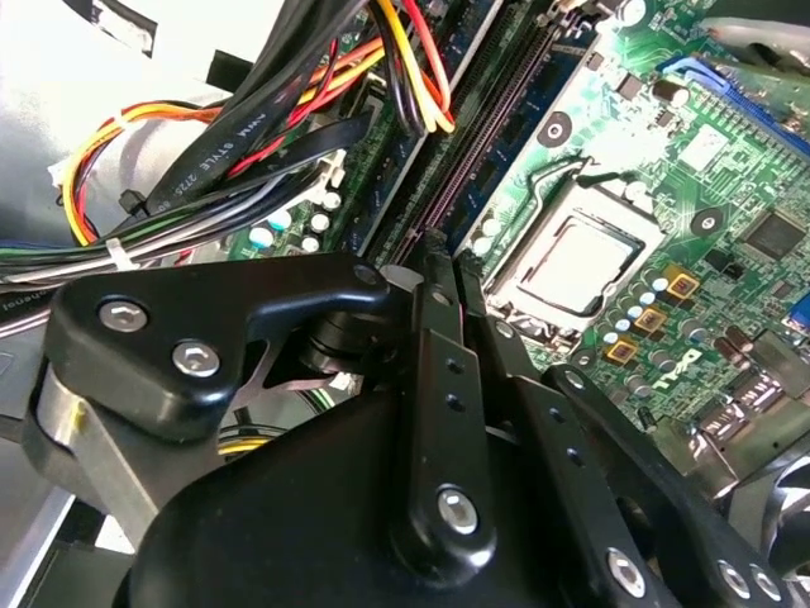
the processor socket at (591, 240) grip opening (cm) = 5.5
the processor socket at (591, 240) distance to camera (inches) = 7.2
